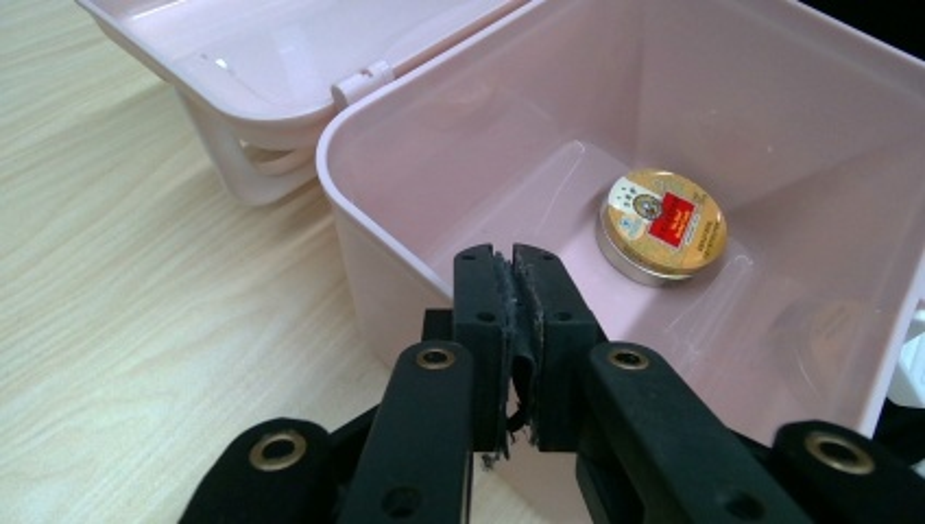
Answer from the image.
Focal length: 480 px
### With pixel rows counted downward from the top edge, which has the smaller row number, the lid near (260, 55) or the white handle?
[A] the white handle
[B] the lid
B

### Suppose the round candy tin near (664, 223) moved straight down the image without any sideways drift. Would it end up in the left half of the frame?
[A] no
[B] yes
A

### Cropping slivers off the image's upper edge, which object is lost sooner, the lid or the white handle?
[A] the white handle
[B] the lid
B

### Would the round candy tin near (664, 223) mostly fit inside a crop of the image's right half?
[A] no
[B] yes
B

